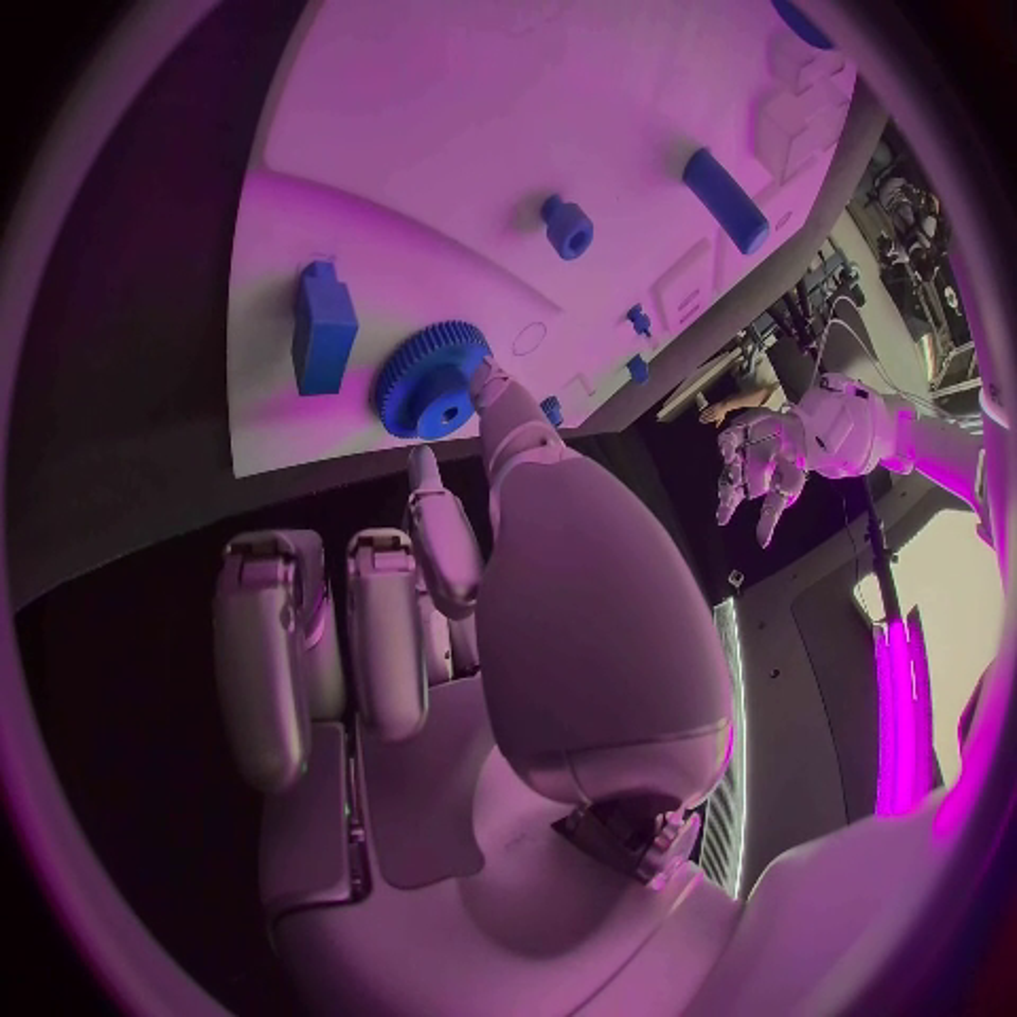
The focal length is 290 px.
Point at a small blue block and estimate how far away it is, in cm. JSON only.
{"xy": [323, 331], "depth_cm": 5.8}
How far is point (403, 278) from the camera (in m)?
0.08
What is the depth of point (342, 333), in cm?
6.1
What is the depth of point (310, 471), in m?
0.15
